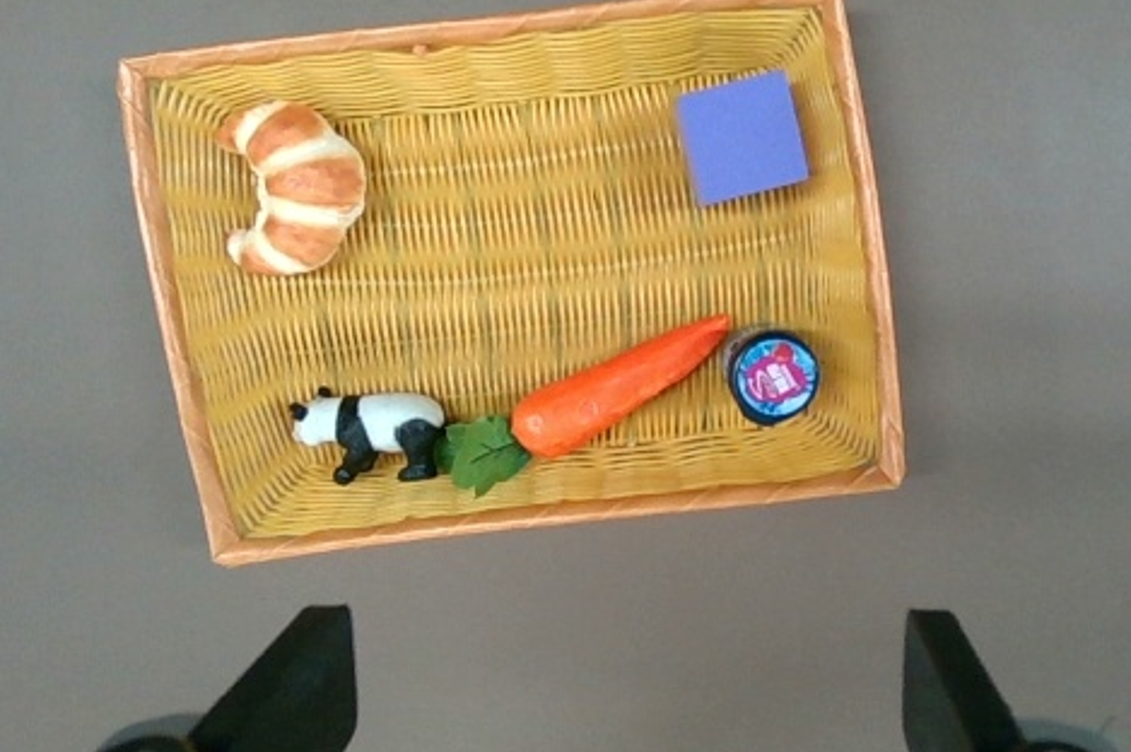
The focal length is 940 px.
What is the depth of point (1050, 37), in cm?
57.1
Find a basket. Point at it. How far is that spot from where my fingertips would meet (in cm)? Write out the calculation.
Where the fingertips would meet: pixel (629, 664), depth: about 16.4 cm
Basket: pixel (531, 239), depth: about 56.8 cm
Forward = object depth - fingertip depth = 56.8 - 16.4 = 40.4 cm
Right of the fingertips: about -8.4 cm
Down from the fingertips: about -10.6 cm
Total distance = sqrt(forward^2 + right^2 + down^2) = sqrt(40.4^2 + (-8.4)^2 + (-10.6)^2) = 42.6 cm
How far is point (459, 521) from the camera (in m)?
0.520
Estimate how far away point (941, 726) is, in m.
0.126
